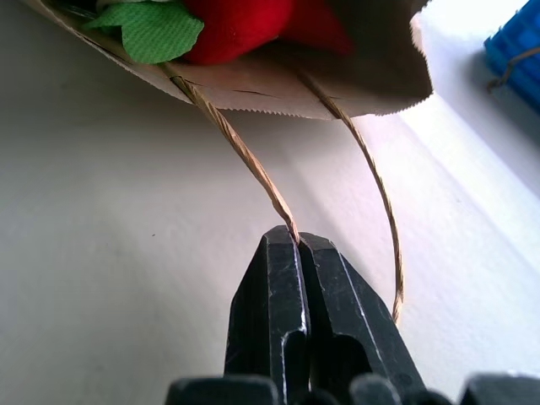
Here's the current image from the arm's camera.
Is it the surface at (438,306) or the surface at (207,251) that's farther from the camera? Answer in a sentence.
I'd go with the surface at (438,306).
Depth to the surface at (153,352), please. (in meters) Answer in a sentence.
The surface at (153,352) sits about 0.099 m away.
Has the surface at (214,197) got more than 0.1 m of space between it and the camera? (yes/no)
yes
